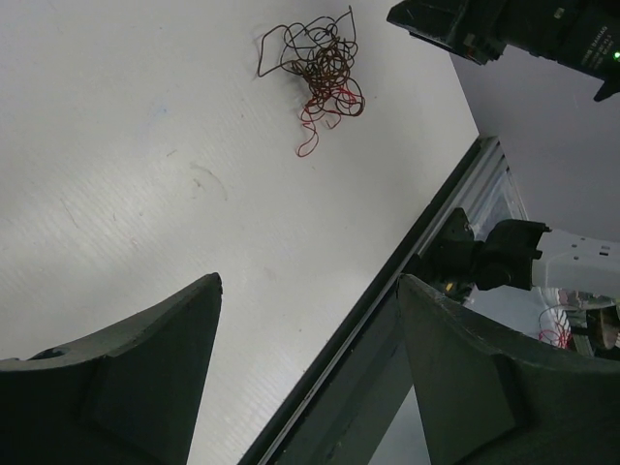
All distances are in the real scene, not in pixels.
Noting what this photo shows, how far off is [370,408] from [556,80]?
1.924ft

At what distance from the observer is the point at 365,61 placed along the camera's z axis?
1.617 ft

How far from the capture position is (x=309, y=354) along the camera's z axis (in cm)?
42.8

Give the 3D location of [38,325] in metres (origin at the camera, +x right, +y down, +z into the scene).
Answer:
(-0.196, 0.062, 0.268)

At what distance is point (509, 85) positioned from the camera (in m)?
0.658

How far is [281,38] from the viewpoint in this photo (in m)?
0.407

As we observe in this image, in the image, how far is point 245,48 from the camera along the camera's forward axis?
0.379m

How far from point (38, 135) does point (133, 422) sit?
0.893 ft

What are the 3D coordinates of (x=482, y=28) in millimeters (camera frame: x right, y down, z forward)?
(146, -180, 322)

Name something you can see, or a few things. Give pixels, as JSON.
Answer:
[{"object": "cables", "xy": [320, 68]}]

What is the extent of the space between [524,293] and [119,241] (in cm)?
79.4

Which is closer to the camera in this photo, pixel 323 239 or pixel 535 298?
pixel 323 239

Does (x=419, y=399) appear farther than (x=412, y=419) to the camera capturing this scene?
No

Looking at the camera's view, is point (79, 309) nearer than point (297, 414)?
Yes

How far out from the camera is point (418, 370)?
124 mm

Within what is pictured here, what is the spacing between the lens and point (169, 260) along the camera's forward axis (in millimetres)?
329

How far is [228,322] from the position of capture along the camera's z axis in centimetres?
36.4

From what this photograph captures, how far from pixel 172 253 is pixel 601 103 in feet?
2.217
